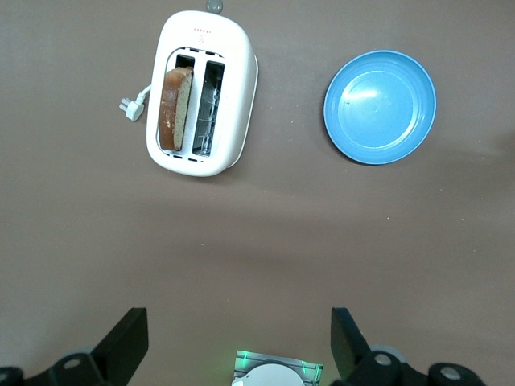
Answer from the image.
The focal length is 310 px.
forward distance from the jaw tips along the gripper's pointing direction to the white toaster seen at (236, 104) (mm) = 281
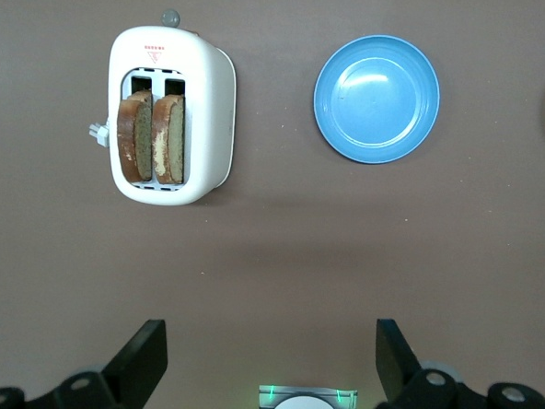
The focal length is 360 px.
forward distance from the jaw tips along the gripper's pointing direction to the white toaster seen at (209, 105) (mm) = 294
